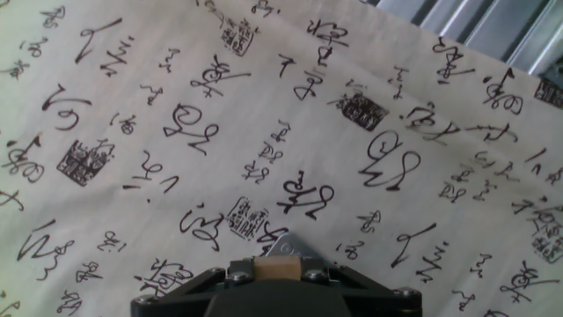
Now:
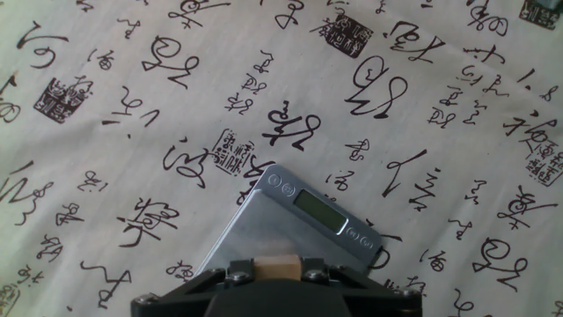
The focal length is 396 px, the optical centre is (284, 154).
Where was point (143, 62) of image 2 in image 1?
[165, 128]
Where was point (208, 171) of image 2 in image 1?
[222, 234]
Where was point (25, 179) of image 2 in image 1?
[47, 236]
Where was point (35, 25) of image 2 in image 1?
[60, 88]
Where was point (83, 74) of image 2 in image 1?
[105, 137]
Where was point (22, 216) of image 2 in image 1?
[44, 271]
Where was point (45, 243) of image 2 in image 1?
[65, 298]
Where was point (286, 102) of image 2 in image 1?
[301, 172]
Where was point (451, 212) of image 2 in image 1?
[456, 284]
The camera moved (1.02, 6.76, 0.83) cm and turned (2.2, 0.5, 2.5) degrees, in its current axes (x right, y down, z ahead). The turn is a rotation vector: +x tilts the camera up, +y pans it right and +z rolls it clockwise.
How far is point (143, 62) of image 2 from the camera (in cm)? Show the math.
In image 1: (165, 128)
Lens distortion: small
Corrected for the turn = (165, 128) rotated by (-2.2, -0.5, -2.5) degrees = (161, 148)
Disparity in y = 148 - 62 = 86 px
Pixels from centre = 148 - 154 = -6 px
Depth = (focal length * move down - pixels from centre * move ahead) / disparity = (396 * 6.76 - (-6) * 0.83) / 86 = (2676.96 - (-4.98)) / 86 = 2681.94 / 86 = 31.2 cm
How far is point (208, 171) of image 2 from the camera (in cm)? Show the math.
In image 1: (222, 234)
Lens distortion: small
Corrected for the turn = (222, 234) rotated by (-2.2, -0.5, -2.5) degrees = (222, 253)
Disparity in y = 253 - 171 = 82 px
Pixels from centre = 253 - 154 = 99 px
Depth = (focal length * move down - pixels from centre * move ahead) / disparity = (396 * 6.76 - 99 * 0.83) / 82 = (2676.96 - 82.17) / 82 = 2594.79 / 82 = 31.6 cm
